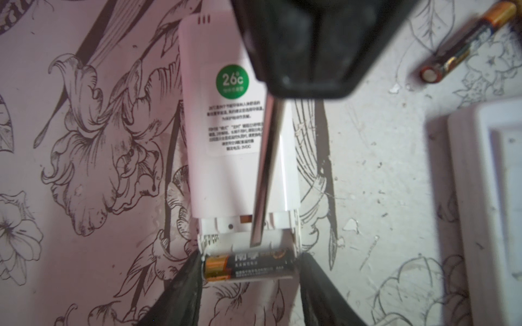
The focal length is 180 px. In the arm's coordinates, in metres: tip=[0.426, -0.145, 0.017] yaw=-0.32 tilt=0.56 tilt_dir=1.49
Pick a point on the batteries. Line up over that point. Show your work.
Batteries: pixel (248, 266)
Going straight down, the gripper lands at: (249, 265)
Gap right in the image: about 0.001 m
Gap up in the image: about 0.003 m
Image right, in the arm's axes = (cos(yaw), sin(yaw)) = (cos(-0.32), sin(-0.32)) = (0.949, -0.315)
Image up, in the arm's axes = (-sin(yaw), cos(yaw)) = (0.315, 0.949)
Move = gap right * image right + gap up * image up = 0.001 * (0.949, -0.315) + 0.003 * (0.315, 0.949) = (0.002, 0.003) m
Target = tip + move = (0.426, -0.145) + (0.002, 0.003) = (0.428, -0.142) m
Length of the move = sqrt(0.002^2 + 0.003^2) = 0.004 m
Lined up before moving (within 0.02 m)? 0.004 < 0.02, so yes
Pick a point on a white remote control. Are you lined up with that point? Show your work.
White remote control: pixel (237, 157)
Going straight down, the gripper lands at: (249, 265)
Gap right in the image: about -0.003 m
Gap up in the image: about 0.052 m
Image right, in the arm's axes = (cos(yaw), sin(yaw)) = (cos(-0.32), sin(-0.32)) = (0.949, -0.315)
Image up, in the arm's axes = (-sin(yaw), cos(yaw)) = (0.315, 0.949)
Move = gap right * image right + gap up * image up = -0.003 * (0.949, -0.315) + 0.052 * (0.315, 0.949) = (0.014, 0.050) m
Target = tip + move = (0.426, -0.145) + (0.014, 0.050) = (0.440, -0.095) m
Length of the move = sqrt(0.014^2 + 0.050^2) = 0.052 m
Lined up (within 0.02 m)? 0.052 >= 0.02, so no
